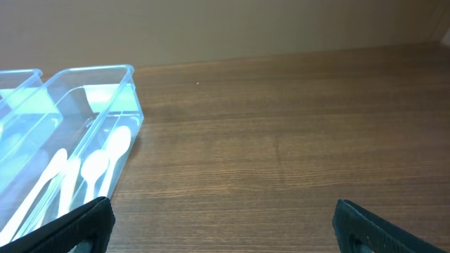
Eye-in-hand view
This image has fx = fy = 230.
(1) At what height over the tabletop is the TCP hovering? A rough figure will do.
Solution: The fingertips are 17 cm off the tabletop.
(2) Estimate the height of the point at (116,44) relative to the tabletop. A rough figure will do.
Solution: The point at (116,44) is 6 cm above the tabletop.
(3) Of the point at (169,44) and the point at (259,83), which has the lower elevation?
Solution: Of the point at (169,44) and the point at (259,83), the point at (259,83) is lower.
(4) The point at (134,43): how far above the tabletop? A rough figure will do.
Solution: The point at (134,43) is 6 cm above the tabletop.
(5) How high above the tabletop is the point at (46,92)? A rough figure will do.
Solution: Relative to the tabletop, the height of the point at (46,92) is 8 cm.
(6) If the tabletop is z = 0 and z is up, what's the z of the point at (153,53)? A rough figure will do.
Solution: Measured up from the tabletop, the point at (153,53) is at 3 cm.
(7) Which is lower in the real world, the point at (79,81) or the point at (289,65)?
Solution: The one that's lower is the point at (289,65).
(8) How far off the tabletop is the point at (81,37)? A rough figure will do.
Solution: The point at (81,37) is 9 cm above the tabletop.
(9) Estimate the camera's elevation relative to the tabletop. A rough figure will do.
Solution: The camera is 26 cm above the tabletop.
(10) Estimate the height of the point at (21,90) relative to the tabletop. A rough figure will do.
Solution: The point at (21,90) is 9 cm above the tabletop.
